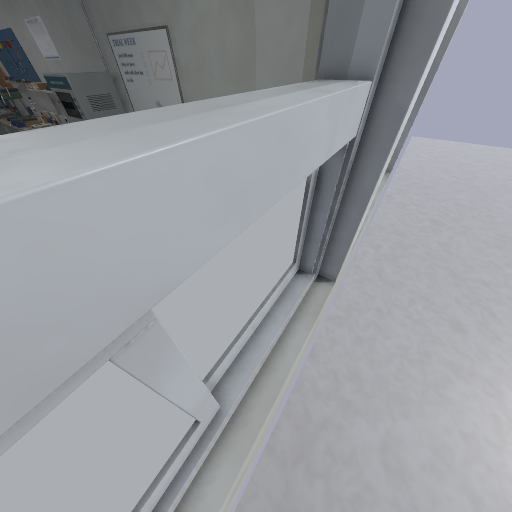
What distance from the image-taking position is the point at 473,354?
5.232m

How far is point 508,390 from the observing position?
4660 millimetres

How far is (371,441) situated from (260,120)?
235.23 inches

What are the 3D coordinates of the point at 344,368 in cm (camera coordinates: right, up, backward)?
(221.6, -281.7, -503.3)

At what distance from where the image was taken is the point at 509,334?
18.359ft

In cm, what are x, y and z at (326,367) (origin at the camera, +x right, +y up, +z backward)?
(177.3, -280.4, -505.5)

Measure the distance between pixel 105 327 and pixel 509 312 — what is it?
9.917m

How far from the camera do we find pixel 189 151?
108mm

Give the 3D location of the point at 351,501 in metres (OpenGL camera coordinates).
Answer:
(1.673, -4.301, -3.522)

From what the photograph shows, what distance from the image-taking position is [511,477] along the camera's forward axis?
369.9cm

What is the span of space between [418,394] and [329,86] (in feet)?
21.710

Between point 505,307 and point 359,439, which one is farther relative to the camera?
point 505,307

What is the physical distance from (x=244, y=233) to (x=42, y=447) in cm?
28.5

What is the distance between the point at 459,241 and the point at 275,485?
10.616 metres

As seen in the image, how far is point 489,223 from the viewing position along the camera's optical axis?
9314 mm

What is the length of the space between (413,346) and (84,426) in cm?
719.0

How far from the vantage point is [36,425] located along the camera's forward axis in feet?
0.429

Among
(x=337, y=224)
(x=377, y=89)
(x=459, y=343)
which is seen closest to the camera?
(x=377, y=89)

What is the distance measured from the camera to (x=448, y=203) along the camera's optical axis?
34.867ft

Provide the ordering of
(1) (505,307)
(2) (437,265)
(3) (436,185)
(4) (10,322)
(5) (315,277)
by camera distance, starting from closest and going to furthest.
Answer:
(4) (10,322) < (5) (315,277) < (1) (505,307) < (2) (437,265) < (3) (436,185)

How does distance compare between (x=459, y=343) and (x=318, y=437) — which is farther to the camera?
(x=459, y=343)

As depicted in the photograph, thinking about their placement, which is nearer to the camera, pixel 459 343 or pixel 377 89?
pixel 377 89

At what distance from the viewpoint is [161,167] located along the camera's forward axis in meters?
0.099
